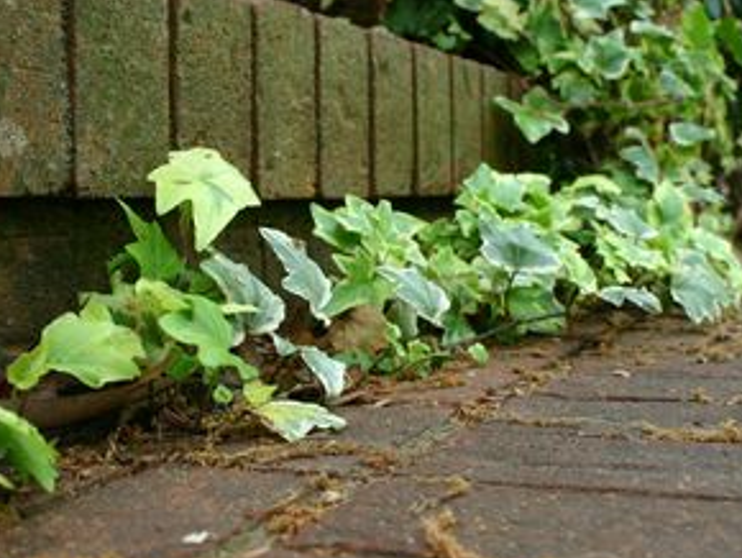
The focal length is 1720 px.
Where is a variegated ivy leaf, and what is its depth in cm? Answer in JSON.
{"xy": [203, 190], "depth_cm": 63.3}
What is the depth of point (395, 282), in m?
0.78
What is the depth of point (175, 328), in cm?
61.3
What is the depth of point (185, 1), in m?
0.70
